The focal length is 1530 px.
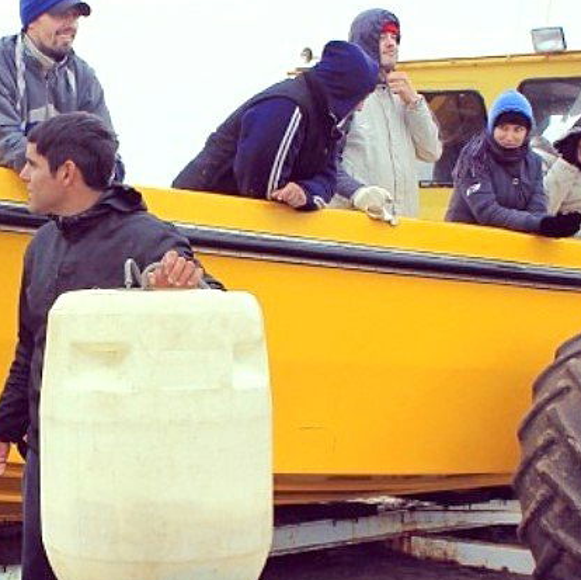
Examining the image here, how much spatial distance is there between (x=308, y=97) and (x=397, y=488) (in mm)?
1503

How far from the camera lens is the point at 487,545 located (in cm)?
582

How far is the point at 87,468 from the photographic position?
2771mm

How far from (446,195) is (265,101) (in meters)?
2.09

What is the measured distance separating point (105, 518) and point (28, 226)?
5.53 feet

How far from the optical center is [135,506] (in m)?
2.73

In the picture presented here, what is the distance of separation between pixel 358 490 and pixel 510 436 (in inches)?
24.6

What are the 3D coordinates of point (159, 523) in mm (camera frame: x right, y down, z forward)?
(-236, 418, 2723)

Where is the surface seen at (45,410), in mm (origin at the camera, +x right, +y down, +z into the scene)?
(-464, 228, 2883)

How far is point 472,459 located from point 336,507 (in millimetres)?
696

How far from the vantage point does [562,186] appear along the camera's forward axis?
6.06 m

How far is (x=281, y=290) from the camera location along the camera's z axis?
4.72 metres

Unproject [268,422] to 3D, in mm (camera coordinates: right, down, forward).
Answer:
(-42, 252, 2912)

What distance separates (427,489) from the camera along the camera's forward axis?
5.60 meters

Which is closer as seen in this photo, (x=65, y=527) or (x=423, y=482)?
(x=65, y=527)

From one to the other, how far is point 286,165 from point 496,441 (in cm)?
142

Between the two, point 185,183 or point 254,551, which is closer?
point 254,551

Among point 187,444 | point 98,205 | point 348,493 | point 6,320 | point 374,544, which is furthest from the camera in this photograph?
point 374,544

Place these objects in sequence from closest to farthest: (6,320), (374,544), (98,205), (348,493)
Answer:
(98,205) → (6,320) → (348,493) → (374,544)

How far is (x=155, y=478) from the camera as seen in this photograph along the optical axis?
107 inches

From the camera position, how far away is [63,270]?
11.0ft

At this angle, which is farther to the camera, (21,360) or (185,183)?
(185,183)

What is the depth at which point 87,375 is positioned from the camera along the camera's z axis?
9.14 feet
